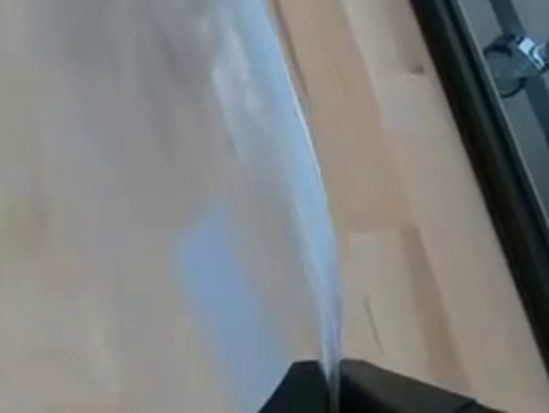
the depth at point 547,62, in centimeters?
About 140 centimeters.
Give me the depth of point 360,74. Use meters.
About 0.41 meters.
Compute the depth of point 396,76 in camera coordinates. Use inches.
About 16 inches.
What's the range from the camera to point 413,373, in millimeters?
About 324 millimeters.
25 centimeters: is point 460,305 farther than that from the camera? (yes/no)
Yes.
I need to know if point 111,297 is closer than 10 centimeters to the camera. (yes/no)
No.
